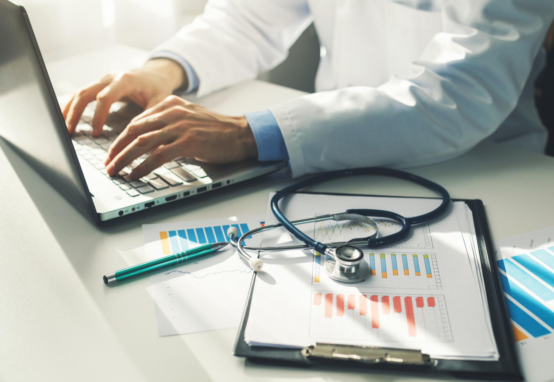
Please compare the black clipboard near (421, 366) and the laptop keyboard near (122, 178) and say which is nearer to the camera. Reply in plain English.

The black clipboard, by the look of it.

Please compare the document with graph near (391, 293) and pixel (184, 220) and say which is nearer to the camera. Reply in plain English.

The document with graph near (391, 293), by the look of it.

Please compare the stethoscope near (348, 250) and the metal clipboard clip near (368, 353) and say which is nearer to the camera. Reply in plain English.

The metal clipboard clip, by the look of it.

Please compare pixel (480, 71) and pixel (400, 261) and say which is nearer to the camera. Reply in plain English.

Pixel (400, 261), by the look of it.

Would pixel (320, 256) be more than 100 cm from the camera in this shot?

no

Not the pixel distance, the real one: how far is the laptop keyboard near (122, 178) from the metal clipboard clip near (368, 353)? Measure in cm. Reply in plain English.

That's roughly 38.4 cm.

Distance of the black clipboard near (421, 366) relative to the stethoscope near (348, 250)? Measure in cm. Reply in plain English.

I get 13.9 cm.

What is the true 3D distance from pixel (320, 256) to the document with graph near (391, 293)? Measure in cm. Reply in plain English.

About 8.8 cm apart.

